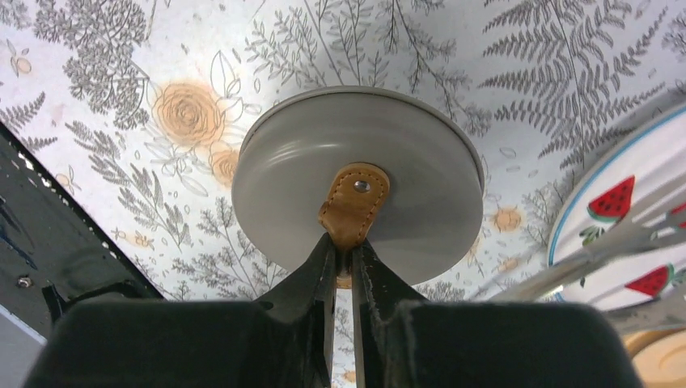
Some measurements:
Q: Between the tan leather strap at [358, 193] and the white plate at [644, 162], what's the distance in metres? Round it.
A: 0.21
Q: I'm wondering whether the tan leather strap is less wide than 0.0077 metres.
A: No
